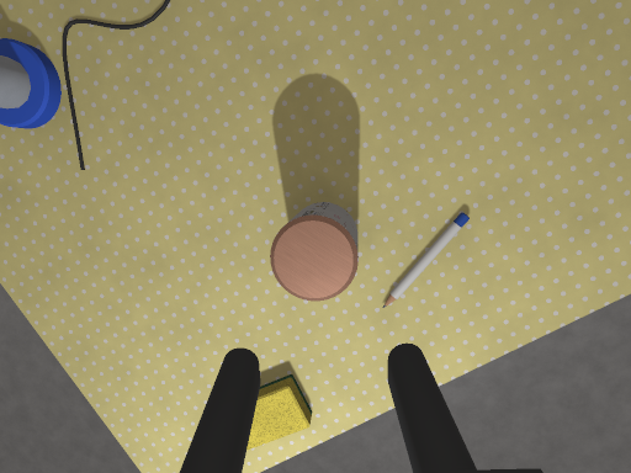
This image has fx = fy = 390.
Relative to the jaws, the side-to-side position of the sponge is 4.5 cm left.
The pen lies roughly 29.5 cm from the fingertips.
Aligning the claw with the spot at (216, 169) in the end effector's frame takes 11.2 cm left and 3.7 cm up.
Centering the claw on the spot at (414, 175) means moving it 10.0 cm right and 3.3 cm up.
